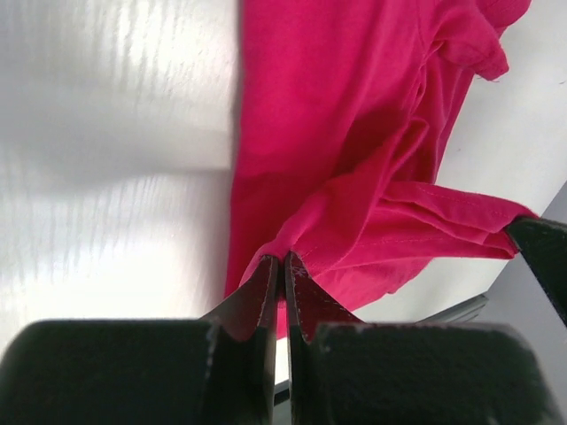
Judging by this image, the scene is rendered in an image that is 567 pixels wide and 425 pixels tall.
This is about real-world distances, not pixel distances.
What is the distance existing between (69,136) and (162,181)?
0.039 meters

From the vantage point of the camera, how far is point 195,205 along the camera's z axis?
0.169 m

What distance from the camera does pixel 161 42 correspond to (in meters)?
0.123

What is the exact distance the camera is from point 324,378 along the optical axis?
0.031m

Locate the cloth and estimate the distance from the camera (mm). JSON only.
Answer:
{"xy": [353, 133], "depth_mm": 192}

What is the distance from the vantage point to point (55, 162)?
12.4cm

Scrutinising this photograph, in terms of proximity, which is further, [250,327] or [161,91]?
[161,91]

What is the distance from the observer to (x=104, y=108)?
12.4 centimetres

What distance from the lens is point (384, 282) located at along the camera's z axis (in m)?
0.285

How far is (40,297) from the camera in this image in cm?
14.9

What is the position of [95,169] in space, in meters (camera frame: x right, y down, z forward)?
(-0.074, -0.019, 0.133)

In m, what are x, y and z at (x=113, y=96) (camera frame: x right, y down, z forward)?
(-0.062, -0.043, 0.124)

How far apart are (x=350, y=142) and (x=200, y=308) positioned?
13.3 centimetres

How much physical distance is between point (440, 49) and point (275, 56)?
10.5cm

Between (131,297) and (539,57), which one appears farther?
(539,57)

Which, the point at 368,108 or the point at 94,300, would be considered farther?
the point at 368,108

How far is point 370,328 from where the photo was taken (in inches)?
1.28

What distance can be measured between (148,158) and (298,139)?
0.072 m
